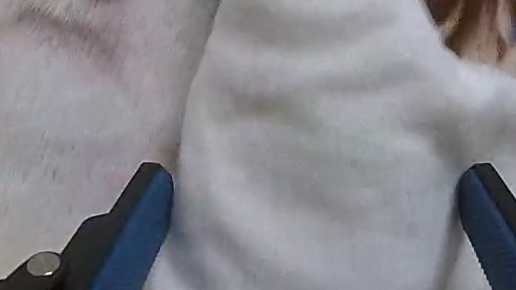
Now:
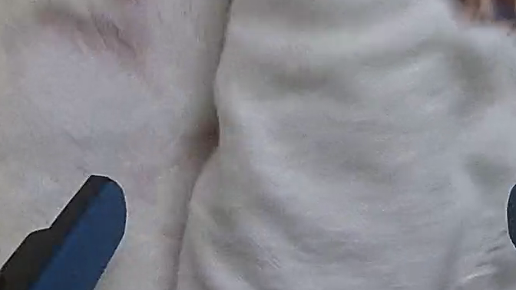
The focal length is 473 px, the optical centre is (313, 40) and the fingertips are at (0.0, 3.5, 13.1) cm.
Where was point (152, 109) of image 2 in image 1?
[128, 117]
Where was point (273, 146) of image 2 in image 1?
[231, 171]
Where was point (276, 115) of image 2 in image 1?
[237, 139]
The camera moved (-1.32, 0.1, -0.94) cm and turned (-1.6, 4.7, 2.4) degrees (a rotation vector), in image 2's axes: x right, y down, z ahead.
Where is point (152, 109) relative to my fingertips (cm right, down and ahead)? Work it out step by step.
Same point in image 1: (128, 117)
Lens distortion: noticeable, but triangulation still works here
With the camera's turn undone = (128, 117) rotated by (1.6, -4.7, -2.4) degrees = (86, 115)
Disparity in x = 86 − 152 = -66 px
Pixels from centre = 86 − 313 = -227 px
Depth = (focal length × move right − pixels from centre × move ahead) / disparity = (473 × (-1.32) − (-227) × (-0.94)) / (-66) = (-624.36 − 213.38) / (-66) = -837.74 / (-66) = 12.7 cm
Right of the camera ≈ -4.6 cm
Down from the camera ≈ 1.9 cm
From the fingertips = (right, down, depth) − fingertips = (-4.6, 1.9, 12.7) − (0.0, 3.5, 13.1) = (-4.6, -1.6, -0.4) cm
Between the fingers? maybe
